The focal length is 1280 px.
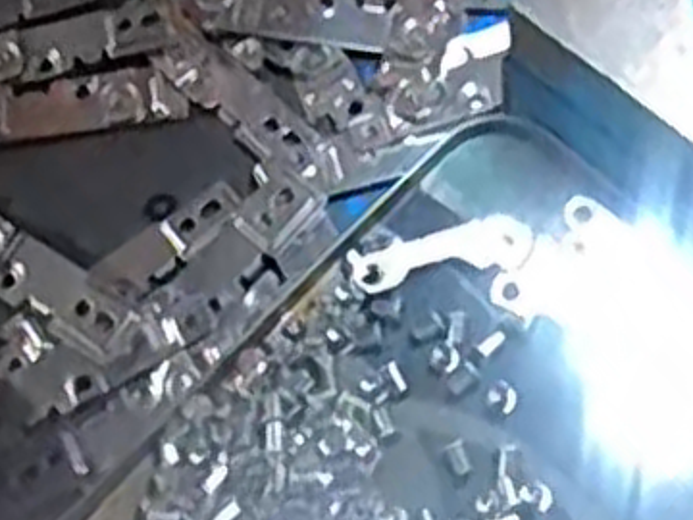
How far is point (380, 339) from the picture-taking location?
0.322 metres

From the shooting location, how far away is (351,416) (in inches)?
12.39

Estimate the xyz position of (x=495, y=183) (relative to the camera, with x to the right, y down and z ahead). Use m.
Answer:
(0.039, -0.020, 0.335)

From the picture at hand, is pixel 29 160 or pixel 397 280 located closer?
pixel 397 280

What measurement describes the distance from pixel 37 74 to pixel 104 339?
9.9cm

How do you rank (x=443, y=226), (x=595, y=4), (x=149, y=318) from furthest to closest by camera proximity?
(x=149, y=318) → (x=443, y=226) → (x=595, y=4)

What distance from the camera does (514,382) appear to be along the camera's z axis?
31.5 cm

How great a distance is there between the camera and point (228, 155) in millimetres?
403

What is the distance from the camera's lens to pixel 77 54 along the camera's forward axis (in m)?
0.421

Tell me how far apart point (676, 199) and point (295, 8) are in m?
0.162

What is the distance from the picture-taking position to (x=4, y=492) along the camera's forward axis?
14.60 inches

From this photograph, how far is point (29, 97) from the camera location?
1.372 feet

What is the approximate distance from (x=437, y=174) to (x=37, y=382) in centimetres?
13.4

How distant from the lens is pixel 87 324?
1.243 ft

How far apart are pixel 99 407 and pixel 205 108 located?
0.100 m

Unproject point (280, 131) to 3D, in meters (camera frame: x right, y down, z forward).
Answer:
(-0.021, -0.040, 0.405)

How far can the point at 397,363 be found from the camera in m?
0.320

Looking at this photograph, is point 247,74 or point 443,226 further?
point 247,74

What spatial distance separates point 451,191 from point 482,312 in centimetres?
3.5

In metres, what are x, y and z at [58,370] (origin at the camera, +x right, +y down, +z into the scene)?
(-0.083, 0.032, 0.379)

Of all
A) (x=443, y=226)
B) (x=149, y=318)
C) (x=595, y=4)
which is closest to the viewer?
(x=595, y=4)

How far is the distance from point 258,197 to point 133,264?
1.67 inches

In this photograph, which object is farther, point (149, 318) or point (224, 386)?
point (149, 318)
